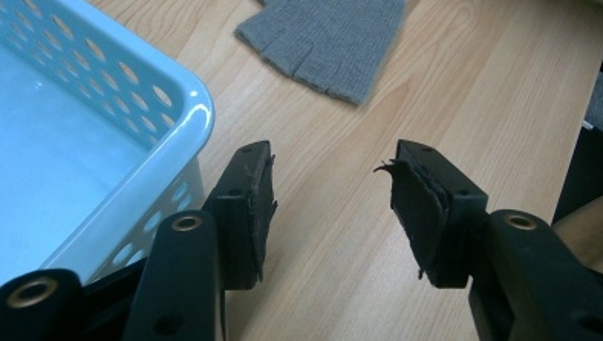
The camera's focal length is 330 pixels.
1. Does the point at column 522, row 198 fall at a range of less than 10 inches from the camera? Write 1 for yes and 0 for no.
1
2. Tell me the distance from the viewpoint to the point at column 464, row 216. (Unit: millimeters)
76 millimeters
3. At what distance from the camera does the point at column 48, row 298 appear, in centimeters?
5.6 centimeters
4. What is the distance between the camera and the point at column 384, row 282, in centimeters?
16.9 centimeters
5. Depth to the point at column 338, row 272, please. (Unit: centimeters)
16.7 centimeters
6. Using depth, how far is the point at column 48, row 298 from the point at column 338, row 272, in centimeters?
13.1 centimeters
